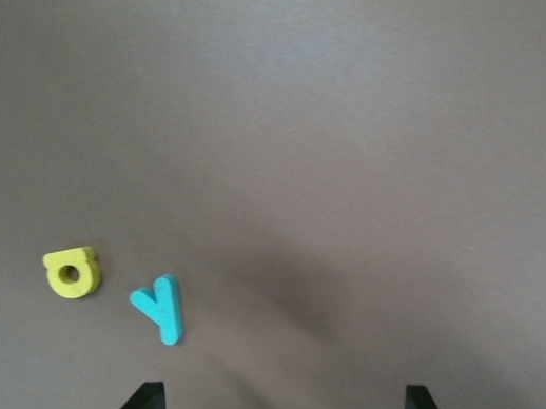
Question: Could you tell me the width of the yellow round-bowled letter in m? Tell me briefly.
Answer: Somewhere near 0.026 m.

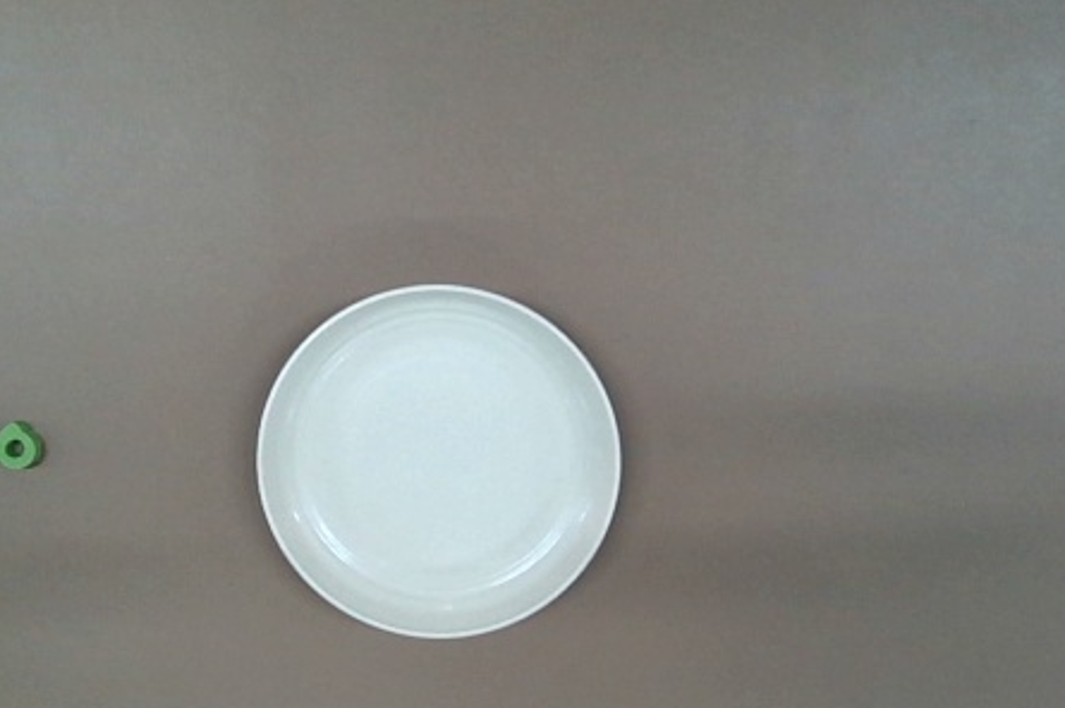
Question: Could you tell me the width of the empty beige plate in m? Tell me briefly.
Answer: Somewhere near 0.199 m.

